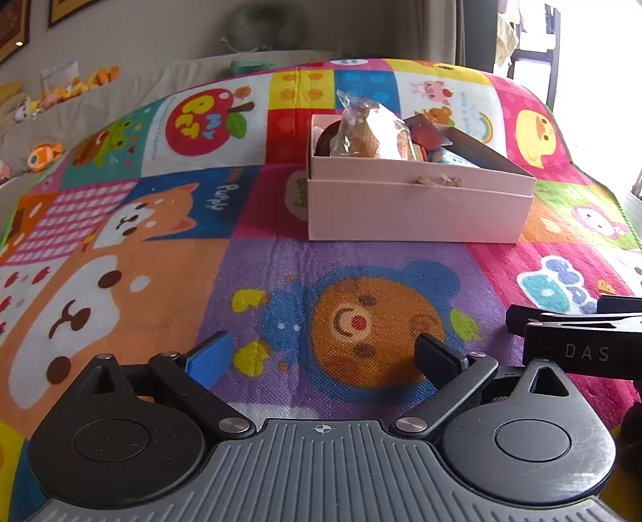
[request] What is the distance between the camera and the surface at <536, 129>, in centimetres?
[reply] 41.3 centimetres.
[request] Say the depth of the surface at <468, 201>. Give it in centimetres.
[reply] 21.1 centimetres.
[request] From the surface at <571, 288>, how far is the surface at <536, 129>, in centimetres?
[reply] 39.9 centimetres.
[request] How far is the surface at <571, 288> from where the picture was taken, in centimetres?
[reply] 19.1 centimetres.
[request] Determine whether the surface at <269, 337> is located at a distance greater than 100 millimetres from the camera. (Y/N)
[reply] Y.
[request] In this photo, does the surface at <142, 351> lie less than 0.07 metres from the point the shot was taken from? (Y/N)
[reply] N.
